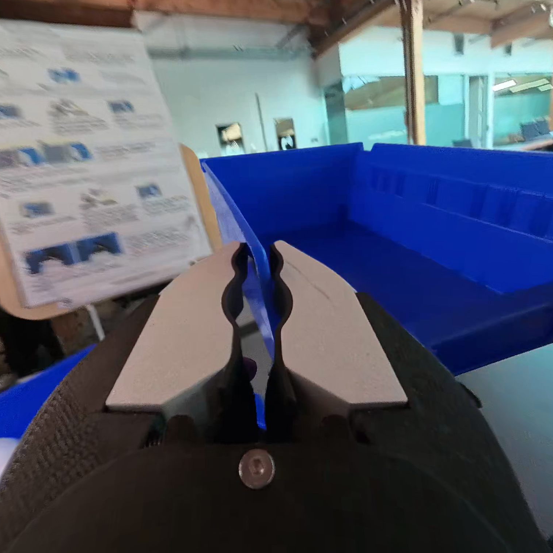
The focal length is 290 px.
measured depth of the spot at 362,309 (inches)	4
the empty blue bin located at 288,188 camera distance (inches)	14
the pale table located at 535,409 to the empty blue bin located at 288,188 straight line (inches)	14
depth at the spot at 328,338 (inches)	3
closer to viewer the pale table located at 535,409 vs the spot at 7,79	pale table located at 535,409
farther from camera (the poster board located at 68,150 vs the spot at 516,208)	poster board located at 68,150
